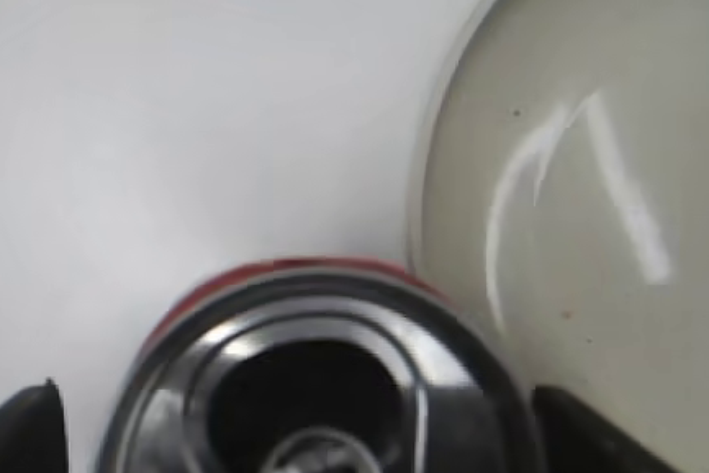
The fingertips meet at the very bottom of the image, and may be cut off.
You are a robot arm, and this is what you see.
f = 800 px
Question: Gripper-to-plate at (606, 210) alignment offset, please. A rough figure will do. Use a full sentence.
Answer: To aim the arm at the plate, jog it 89 mm to the right and 0 mm up.

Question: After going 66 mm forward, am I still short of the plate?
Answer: yes

